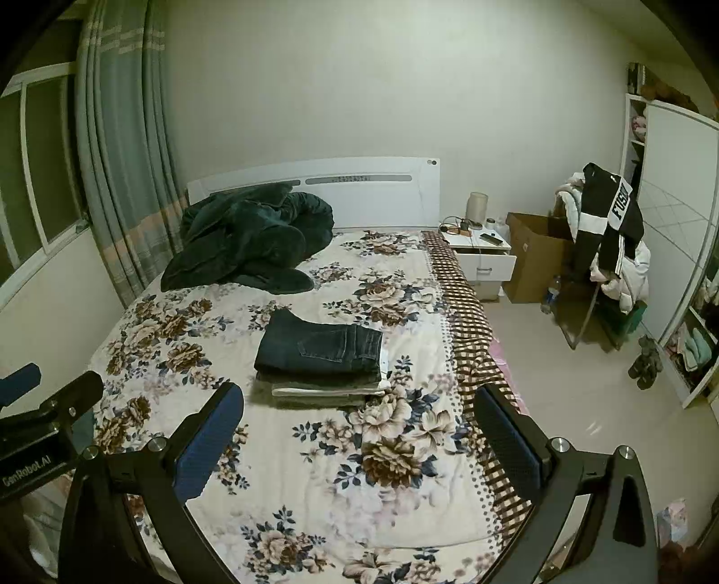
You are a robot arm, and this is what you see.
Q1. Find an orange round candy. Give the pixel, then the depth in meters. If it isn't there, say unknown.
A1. unknown

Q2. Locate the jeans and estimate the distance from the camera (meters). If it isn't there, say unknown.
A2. x=321, y=344, 0.77 metres

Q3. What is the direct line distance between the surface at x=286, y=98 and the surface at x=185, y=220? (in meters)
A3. about 1.21 metres

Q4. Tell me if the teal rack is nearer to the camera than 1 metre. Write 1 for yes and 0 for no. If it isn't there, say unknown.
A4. unknown

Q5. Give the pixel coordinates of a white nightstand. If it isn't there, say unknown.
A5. x=483, y=261

